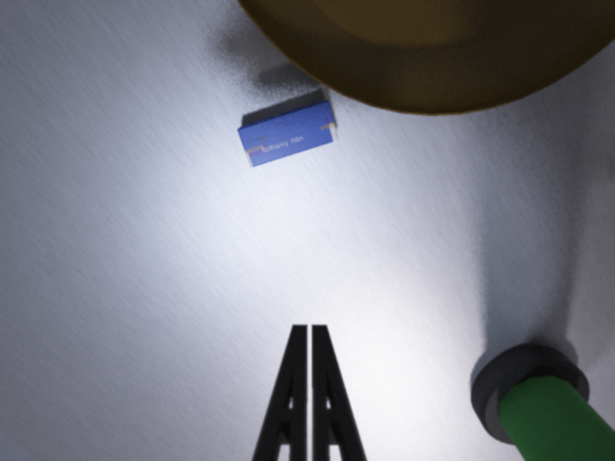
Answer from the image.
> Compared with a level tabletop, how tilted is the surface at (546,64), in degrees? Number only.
48
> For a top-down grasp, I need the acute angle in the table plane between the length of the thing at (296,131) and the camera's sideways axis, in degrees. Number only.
17
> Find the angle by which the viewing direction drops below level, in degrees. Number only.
70
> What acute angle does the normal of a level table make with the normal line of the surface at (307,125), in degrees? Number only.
0
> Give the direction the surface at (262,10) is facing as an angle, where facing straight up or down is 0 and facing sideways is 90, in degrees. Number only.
47
